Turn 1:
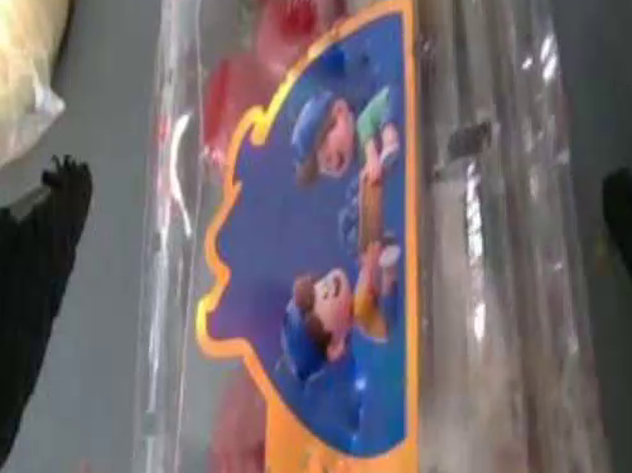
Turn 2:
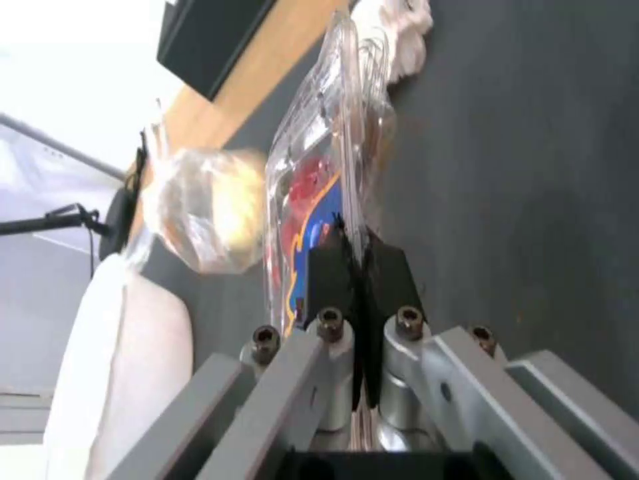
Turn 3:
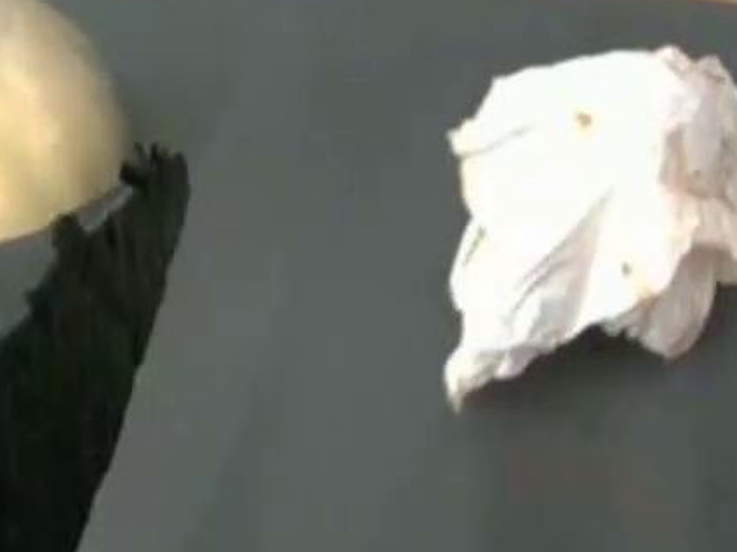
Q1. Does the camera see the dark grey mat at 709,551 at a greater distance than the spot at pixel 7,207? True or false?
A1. False

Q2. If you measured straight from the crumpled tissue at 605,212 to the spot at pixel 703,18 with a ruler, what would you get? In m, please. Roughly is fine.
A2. About 0.11 m

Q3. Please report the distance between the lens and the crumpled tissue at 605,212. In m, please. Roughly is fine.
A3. About 0.17 m

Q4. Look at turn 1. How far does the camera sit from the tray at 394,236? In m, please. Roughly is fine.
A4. About 0.11 m

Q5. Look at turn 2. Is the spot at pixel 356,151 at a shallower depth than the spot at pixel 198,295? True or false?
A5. True

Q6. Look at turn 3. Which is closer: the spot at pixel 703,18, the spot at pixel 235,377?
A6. The spot at pixel 235,377

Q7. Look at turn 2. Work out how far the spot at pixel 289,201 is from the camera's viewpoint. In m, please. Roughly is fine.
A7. About 0.16 m

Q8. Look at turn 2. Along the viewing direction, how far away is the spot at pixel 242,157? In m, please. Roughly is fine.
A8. About 0.30 m

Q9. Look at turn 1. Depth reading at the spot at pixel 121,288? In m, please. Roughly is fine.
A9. About 0.21 m

